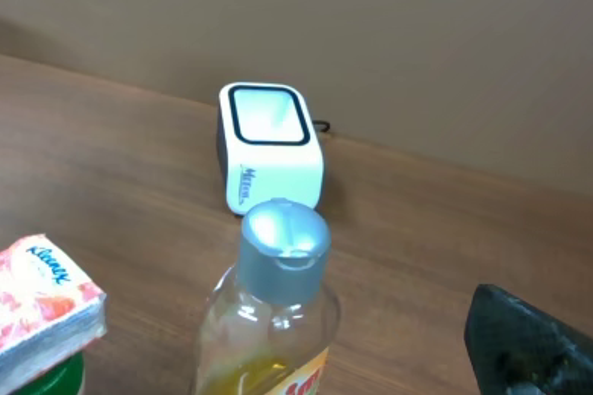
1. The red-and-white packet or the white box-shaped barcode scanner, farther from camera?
The white box-shaped barcode scanner
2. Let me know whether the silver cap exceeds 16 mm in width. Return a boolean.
True
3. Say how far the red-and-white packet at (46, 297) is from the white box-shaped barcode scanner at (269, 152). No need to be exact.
Approximately 274 mm
